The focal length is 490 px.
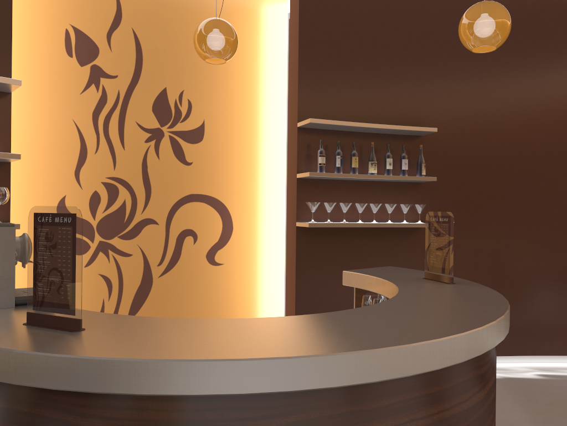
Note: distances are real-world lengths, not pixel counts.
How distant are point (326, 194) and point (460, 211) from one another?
140 centimetres

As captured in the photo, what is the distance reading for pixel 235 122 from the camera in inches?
190

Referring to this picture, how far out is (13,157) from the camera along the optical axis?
2.94 meters

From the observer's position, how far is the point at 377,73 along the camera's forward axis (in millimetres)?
4575

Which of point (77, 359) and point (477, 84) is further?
point (477, 84)

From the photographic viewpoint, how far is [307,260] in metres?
4.35

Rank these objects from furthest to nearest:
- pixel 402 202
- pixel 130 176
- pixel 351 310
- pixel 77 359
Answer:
pixel 402 202
pixel 130 176
pixel 351 310
pixel 77 359

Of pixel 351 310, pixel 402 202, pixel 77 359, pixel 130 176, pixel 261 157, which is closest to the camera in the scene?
pixel 77 359

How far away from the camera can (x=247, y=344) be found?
1500 mm

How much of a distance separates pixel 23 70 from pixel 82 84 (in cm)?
44

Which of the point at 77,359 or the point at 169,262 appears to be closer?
the point at 77,359

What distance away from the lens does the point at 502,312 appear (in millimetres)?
2039

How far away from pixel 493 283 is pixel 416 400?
11.9 ft

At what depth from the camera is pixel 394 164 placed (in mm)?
4631

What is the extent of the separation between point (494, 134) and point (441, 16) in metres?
1.25

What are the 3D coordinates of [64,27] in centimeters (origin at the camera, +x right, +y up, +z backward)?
(-180, 152, -403)

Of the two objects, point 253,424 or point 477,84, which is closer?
point 253,424

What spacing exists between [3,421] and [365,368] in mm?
1106

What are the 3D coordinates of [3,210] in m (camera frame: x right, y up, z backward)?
(-1.79, 0.02, -3.13)

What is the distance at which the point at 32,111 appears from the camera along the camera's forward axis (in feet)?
12.8

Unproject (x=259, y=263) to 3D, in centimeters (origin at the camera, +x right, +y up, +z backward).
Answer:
(-24, -51, -498)

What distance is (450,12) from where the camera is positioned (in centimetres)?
475

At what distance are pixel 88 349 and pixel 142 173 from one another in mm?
3115
